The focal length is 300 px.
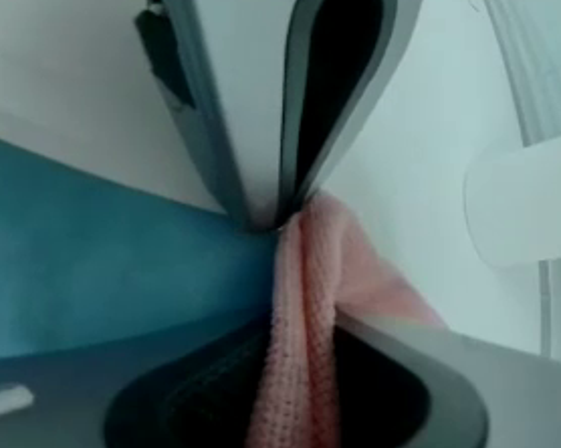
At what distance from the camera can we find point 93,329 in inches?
3.41

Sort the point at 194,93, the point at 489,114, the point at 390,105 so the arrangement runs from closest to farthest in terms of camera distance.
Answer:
the point at 194,93
the point at 390,105
the point at 489,114

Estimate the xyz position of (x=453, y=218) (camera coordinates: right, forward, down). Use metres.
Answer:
(0.133, 0.218, 0.000)

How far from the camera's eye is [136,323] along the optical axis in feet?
0.31

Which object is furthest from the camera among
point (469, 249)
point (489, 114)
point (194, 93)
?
point (489, 114)

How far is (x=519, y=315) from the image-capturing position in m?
0.28

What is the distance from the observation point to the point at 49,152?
88 millimetres

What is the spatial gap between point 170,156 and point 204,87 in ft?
0.16

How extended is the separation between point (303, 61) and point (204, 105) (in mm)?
32

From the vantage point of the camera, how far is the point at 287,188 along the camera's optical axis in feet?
0.38

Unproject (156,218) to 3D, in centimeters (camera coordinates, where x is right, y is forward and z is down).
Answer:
(-4.1, 10.0, -0.1)

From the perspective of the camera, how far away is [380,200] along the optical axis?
0.570 feet

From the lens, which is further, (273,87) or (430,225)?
(430,225)

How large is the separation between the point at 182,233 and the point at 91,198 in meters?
0.03

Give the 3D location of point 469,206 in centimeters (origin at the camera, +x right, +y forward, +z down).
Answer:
(15.1, 22.1, -0.9)

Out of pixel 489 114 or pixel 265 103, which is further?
pixel 489 114

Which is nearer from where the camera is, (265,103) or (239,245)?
(265,103)

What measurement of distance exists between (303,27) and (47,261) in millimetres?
100

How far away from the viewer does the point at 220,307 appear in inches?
4.30

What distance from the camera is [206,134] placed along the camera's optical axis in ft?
0.28

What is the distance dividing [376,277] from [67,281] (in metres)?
0.11

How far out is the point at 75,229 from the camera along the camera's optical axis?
8.6 cm

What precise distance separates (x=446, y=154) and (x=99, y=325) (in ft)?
0.82
